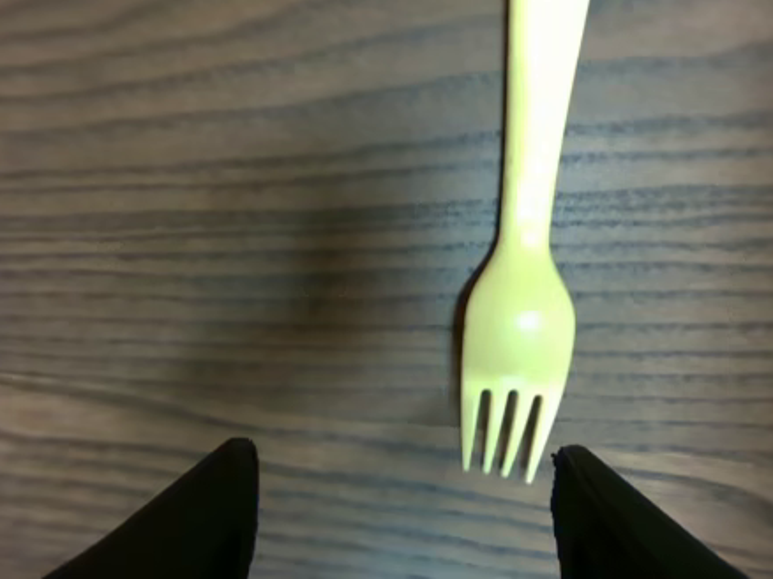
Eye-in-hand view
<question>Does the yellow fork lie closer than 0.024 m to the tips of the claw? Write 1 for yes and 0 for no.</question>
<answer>0</answer>
